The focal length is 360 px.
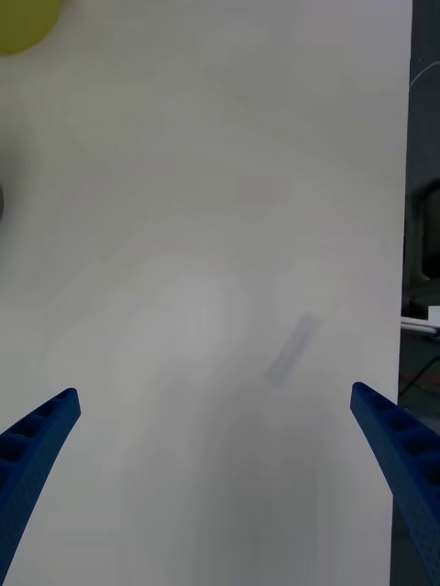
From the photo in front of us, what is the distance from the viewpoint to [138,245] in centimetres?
37.5

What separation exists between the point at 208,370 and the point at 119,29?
0.407m

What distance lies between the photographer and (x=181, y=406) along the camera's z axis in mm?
349

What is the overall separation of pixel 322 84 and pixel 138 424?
41.7cm

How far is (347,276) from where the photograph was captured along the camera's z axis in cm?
36.8

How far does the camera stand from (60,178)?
38.7 cm

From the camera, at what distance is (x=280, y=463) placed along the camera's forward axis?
0.340m

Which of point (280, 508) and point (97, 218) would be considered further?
point (97, 218)

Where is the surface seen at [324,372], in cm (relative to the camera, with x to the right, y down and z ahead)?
(10.4, 7.6, 35.3)

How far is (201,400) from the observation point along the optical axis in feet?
1.147

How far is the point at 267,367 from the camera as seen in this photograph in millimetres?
354

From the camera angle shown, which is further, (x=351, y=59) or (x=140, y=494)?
(x=351, y=59)

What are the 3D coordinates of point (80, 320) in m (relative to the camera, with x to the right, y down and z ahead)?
(-0.139, 0.026, 0.361)

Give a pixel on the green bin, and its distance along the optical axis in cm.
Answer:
(27, 21), 39.4 cm

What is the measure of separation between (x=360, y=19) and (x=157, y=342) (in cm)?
44.0

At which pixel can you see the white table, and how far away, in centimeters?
(211,183), 38.7 centimeters

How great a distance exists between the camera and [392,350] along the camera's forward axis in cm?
35.4

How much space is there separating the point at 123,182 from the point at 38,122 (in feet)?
0.405
